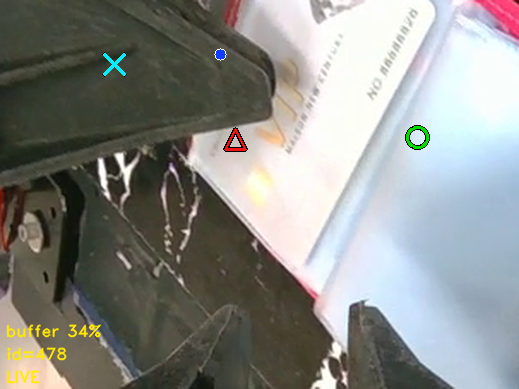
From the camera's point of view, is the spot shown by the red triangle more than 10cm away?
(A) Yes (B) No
A
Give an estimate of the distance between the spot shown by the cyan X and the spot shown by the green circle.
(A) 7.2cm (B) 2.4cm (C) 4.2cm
A
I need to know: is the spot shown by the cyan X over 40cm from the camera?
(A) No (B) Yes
A
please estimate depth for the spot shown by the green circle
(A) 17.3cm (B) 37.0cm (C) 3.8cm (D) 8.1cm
A
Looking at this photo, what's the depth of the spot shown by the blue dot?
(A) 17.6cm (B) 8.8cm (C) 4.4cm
A
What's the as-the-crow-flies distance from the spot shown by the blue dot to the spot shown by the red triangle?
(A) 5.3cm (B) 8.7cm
A
